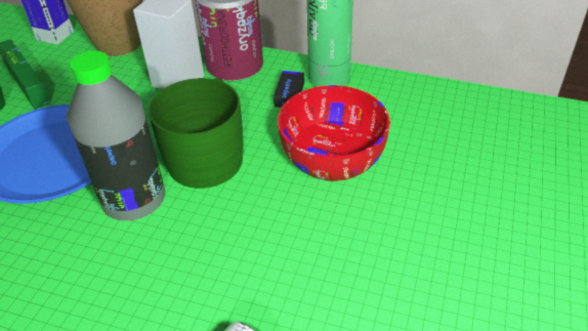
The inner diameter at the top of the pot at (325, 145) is 11.2 centimeters.
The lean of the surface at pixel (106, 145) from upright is 0 degrees.
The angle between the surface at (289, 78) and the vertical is 90 degrees.
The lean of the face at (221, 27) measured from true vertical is 0 degrees.
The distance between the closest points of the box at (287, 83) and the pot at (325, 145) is 2.9 centimeters.
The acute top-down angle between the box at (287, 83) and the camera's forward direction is 13 degrees.
